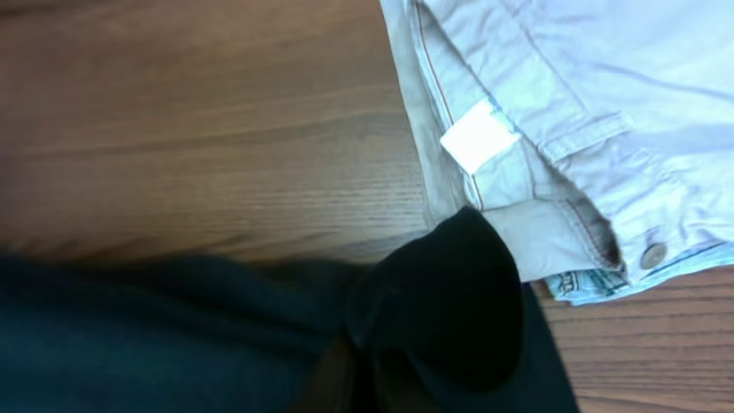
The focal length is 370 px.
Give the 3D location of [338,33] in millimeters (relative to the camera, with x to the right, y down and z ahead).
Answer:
(-22, -154, 335)

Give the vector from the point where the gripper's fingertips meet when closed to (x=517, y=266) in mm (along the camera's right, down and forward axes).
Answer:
(99, 5, 143)

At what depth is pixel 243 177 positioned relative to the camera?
1.110 ft

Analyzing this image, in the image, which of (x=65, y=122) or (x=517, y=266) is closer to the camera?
(x=517, y=266)

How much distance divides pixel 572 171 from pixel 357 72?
0.200 metres

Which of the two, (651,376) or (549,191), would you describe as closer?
(549,191)

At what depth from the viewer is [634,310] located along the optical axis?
0.264m

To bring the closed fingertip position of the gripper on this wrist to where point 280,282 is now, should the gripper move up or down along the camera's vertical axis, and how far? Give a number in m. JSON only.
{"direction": "down", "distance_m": 0.031}

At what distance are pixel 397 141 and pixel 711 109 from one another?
195 millimetres

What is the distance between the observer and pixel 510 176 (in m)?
0.225

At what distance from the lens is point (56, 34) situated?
1.320 feet

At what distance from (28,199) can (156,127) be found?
0.165 m

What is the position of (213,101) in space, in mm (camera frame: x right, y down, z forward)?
(-143, -98, 353)

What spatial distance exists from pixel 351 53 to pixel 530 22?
0.156 meters

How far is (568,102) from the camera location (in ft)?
0.702

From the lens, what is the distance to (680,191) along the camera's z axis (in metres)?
0.183

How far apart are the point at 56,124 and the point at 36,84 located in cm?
5.8

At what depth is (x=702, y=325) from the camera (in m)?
0.255

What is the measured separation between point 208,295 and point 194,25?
26.3 cm

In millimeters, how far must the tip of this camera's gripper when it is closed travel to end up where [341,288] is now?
208

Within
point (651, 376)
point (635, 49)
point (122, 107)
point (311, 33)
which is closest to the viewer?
point (635, 49)

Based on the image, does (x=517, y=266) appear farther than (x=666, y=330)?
No

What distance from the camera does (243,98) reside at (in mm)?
347

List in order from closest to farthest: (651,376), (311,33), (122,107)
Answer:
(651,376)
(311,33)
(122,107)

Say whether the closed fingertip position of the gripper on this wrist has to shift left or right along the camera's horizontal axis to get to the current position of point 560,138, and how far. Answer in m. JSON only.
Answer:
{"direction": "right", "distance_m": 0.111}

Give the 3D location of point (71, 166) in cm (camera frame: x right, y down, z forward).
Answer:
(-30.0, -3.9, 37.9)

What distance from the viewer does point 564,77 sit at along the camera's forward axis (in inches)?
8.59
